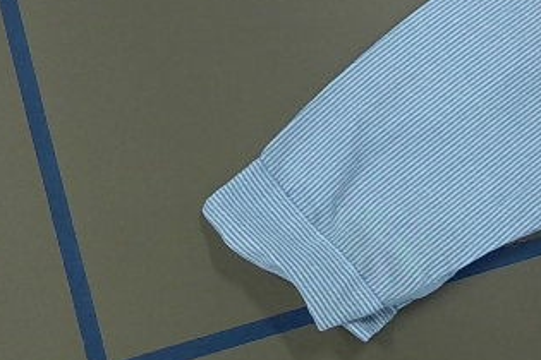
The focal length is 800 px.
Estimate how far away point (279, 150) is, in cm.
44.6
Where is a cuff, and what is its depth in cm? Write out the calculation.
Position in the image: (251, 213)
Edges: (227, 184), (349, 321)
Span in the image = √((349 − 227)² + (321 − 184)²) = 183 px
Physical span ≈ 10.0 cm
Depth = focal length × physical span ÷ span in the image = 800 × 10.0 ÷ 183 = 43.7 cm
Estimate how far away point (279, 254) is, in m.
0.428
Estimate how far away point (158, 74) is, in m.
0.453
